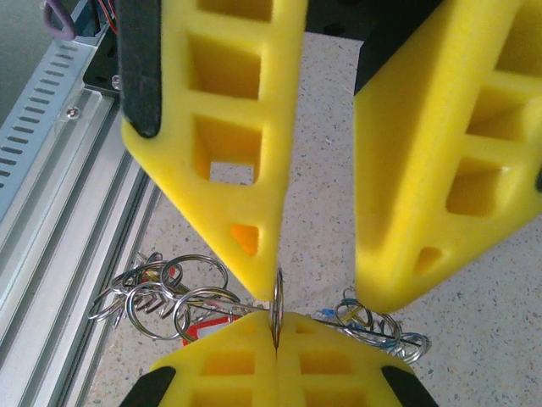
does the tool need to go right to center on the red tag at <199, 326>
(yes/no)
no
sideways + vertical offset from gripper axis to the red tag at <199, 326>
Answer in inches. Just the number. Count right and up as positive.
-2.3, -4.8
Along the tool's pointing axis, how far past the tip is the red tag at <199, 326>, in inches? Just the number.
4.6
